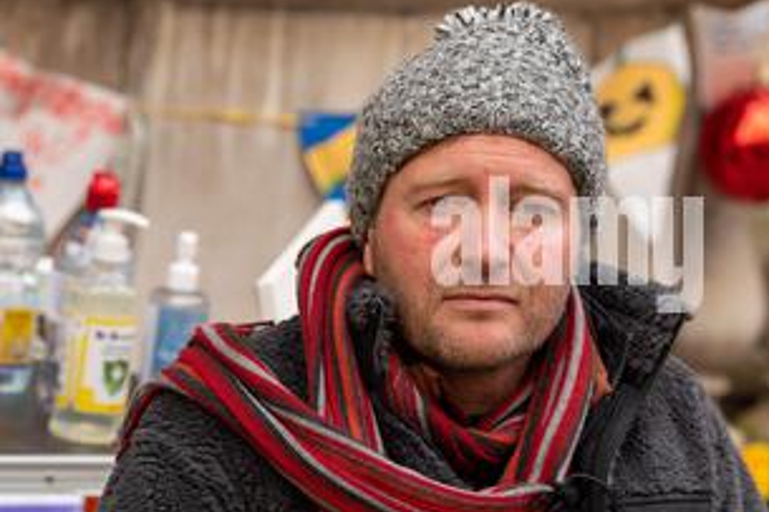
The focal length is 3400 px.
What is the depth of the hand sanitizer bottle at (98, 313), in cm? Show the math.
Edges: (117, 207), (83, 446)
Real size ≈ 40.4 cm
Size in pixels = √((117 - 83)² + (446 - 207)²) = 241 px
Depth = focal length × real size / size in pixels = 3400 × 40.4 / 241 = 570.0 cm
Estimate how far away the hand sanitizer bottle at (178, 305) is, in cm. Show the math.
Edges: (179, 231), (160, 372)
Real size ≈ 25.3 cm
Size in pixels = √((179 - 160)² + (372 - 231)²) = 142 px
Depth = focal length × real size / size in pixels = 3400 × 25.3 / 142 = 605.8 cm
